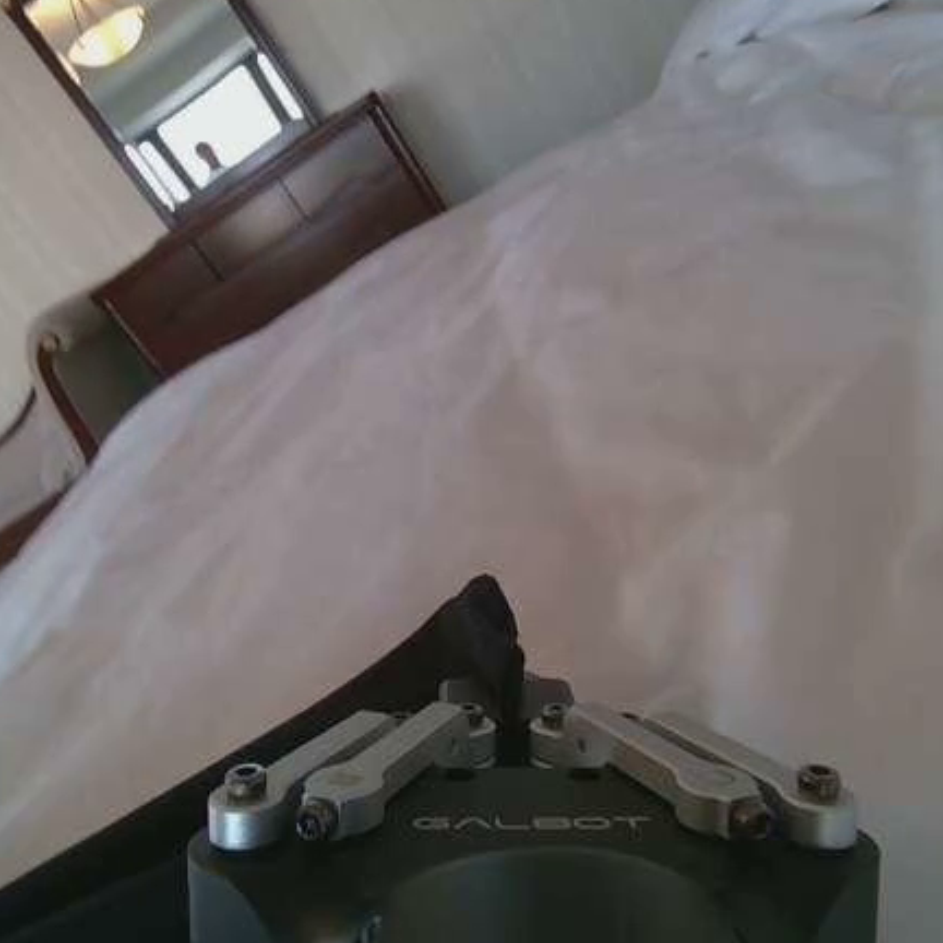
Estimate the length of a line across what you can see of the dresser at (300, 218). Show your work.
Physical size ≈ 111.1 cm
Edges: (126, 332), (410, 148)
Apparent size = √((410 - 126)² + (332 - 148)²) = 338 px
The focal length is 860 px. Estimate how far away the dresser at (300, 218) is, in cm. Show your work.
Distance from the camera = focal length × physical size / apparent size = 860 × 111.1 / 338 = 282.7 cm
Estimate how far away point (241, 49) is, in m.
2.894
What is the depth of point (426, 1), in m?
2.867
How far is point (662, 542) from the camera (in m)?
0.292
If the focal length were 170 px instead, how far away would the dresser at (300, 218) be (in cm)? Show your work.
Distance from the camera = focal length × physical size / apparent size = 170 × 111.1 / 338 = 55.9 cm
